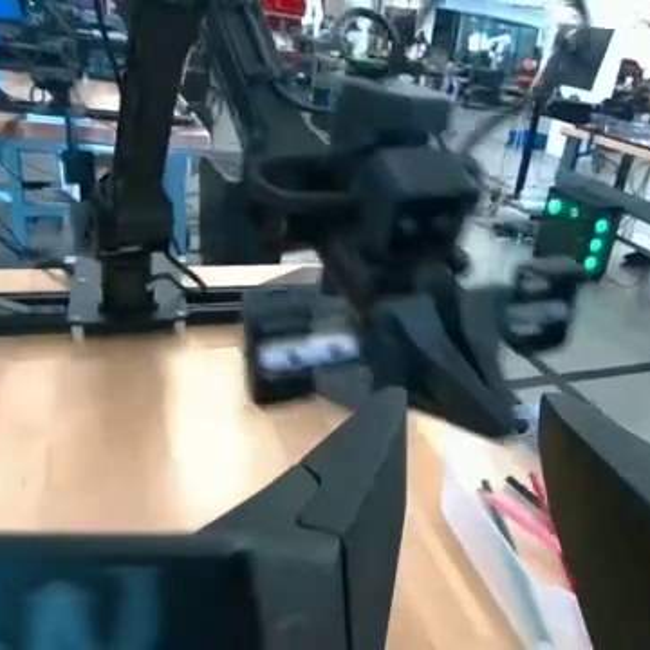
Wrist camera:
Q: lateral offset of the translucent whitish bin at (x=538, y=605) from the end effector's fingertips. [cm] Around 7.6 cm right.
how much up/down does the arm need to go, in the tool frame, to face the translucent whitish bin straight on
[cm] A correction of 27.5 cm down.
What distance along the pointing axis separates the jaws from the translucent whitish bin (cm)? I'd say 21.5 cm.
